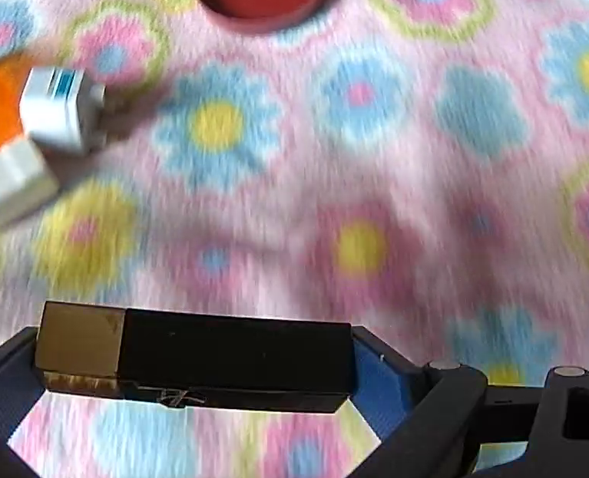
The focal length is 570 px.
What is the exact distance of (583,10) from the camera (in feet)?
0.85

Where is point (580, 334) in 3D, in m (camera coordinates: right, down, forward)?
(0.111, 0.037, 0.198)

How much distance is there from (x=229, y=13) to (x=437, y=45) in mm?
111

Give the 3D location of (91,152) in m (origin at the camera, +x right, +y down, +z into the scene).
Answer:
(-0.097, -0.042, 0.261)

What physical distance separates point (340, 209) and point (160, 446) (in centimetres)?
11.6

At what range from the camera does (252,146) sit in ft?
0.86

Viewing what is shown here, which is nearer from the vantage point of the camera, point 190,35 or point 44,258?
point 44,258

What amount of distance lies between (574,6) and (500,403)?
0.840 ft

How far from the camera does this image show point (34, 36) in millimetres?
296

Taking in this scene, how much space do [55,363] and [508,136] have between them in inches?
8.12

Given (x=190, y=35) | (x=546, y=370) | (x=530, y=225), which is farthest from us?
(x=190, y=35)

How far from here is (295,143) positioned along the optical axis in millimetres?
258

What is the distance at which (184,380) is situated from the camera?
12.1cm

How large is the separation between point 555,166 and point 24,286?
0.756ft

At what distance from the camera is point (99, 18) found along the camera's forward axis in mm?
299

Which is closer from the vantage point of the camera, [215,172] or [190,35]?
[215,172]

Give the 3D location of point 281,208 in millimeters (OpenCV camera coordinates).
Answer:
(-5, -13, 236)

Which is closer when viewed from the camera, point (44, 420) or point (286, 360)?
point (286, 360)

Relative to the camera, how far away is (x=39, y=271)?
22.1 centimetres

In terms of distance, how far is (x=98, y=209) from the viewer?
0.24m

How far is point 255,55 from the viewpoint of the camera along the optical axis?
28.4cm

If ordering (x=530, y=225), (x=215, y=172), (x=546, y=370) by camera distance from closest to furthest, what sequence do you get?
(x=546, y=370) < (x=530, y=225) < (x=215, y=172)

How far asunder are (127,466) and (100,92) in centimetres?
16.4
